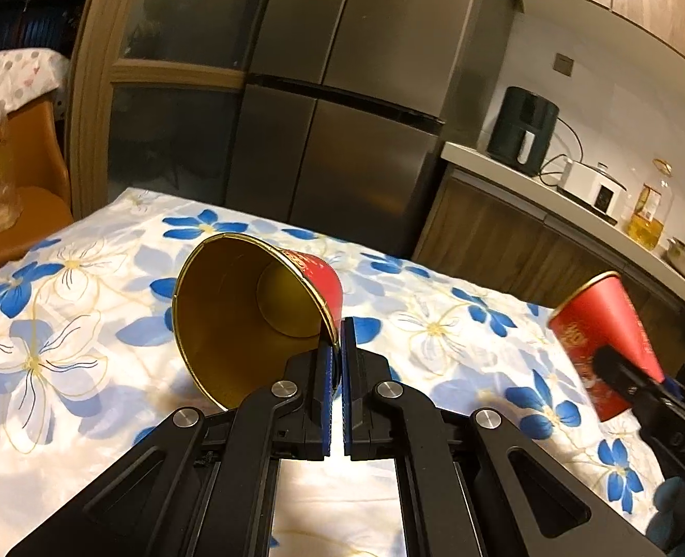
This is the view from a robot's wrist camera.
1. How far from the point at (310, 516) is the point at (180, 164)? Measure in inches.
It comes to 45.5 inches.
2. What depth would a depth sensor at the camera report for the point at (413, 185)? Measure in inches.
Maybe 29.7 inches.
3. Judging from the image, how far is the point at (396, 451) from the point at (580, 128)? Measure in inches.
Straight line: 56.9 inches.
4. distance from camera to the point at (396, 451)? Measure in inches.
Around 2.7 inches.
5. how far the point at (496, 269) from the point at (413, 185)
Measure in inches.
approx 13.6 inches
